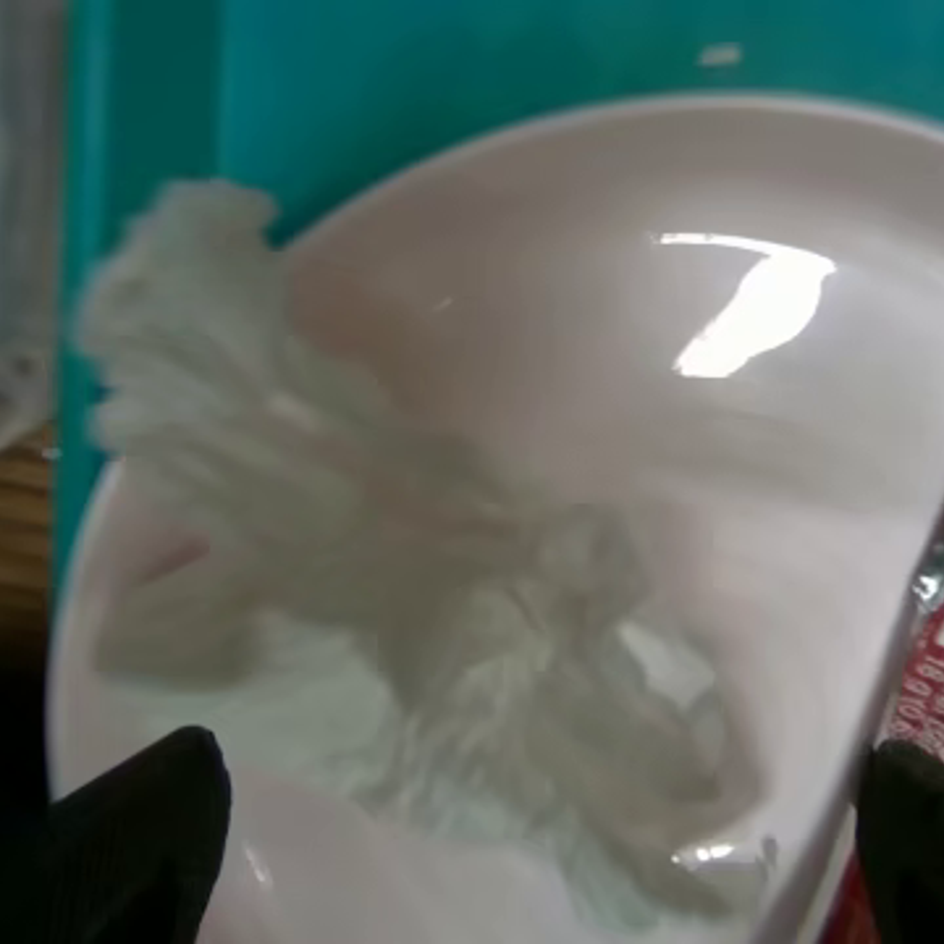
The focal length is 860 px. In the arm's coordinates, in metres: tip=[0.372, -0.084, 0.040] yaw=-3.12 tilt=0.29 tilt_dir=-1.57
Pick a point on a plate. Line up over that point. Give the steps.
Plate: pixel (711, 297)
Spot straight below the gripper: (540, 669)
Offset right in the picture ≈ 0.024 m
Offset up in the picture ≈ 0.054 m
Picture right, in the arm's axes = (cos(yaw), sin(yaw)) = (cos(-3.12), sin(-3.12)) = (-1.000, -0.022)
Picture up, in the arm's axes = (-sin(yaw), cos(yaw)) = (0.022, -1.000)
Move = offset right · picture right + offset up · picture up = 0.024 · (-1.000, -0.022) + 0.054 · (0.022, -1.000) = (-0.023, -0.055) m
New position = tip + move = (0.372, -0.084) + (-0.023, -0.055) = (0.349, -0.139) m
Length of the move = √((-0.023)² + (-0.055)²) = 0.060 m
Lined up already (within 0.02 m)? 0.060 ≥ 0.02, so no
